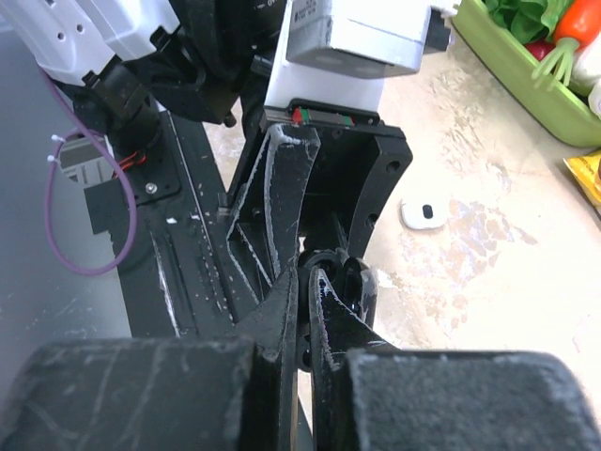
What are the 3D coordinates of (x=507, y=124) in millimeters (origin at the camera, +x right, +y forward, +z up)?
(278, 510, 149)

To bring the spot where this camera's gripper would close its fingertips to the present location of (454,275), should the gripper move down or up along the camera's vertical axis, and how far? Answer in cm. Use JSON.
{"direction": "down", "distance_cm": 3.5}

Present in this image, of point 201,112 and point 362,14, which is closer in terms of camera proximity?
point 362,14

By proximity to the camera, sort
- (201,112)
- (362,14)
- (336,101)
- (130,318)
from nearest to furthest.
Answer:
1. (362,14)
2. (336,101)
3. (201,112)
4. (130,318)

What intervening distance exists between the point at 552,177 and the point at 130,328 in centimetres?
55.8

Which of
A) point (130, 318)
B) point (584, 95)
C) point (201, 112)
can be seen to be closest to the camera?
point (201, 112)

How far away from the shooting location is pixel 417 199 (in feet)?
1.543

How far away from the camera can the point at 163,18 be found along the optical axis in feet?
0.751

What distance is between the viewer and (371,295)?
0.180 meters

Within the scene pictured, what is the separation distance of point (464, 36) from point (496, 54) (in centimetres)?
7.3

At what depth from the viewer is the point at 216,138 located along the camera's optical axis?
498mm

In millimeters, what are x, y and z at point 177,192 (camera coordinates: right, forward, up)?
(-165, 465, 49)

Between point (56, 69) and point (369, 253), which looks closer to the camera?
point (56, 69)

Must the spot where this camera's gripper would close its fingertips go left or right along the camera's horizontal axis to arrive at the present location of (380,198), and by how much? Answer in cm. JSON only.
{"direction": "right", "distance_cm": 4.0}

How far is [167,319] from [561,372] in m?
0.430

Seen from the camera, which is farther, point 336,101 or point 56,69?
point 56,69

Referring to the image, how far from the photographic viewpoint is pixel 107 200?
0.458m

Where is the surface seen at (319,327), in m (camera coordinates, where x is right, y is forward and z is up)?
(0.003, 0.085, -0.022)

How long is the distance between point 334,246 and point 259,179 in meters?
0.054

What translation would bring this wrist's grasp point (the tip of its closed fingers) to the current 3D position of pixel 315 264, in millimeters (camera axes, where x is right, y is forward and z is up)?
(6, 43, 1)

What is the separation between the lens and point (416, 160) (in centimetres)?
49.0

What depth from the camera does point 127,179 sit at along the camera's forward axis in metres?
0.442

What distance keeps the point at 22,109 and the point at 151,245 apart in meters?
0.287

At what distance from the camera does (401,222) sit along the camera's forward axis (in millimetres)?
461

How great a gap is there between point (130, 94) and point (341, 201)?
0.293m

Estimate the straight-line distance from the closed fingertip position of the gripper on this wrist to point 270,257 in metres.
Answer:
0.046

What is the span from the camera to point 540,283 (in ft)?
1.432
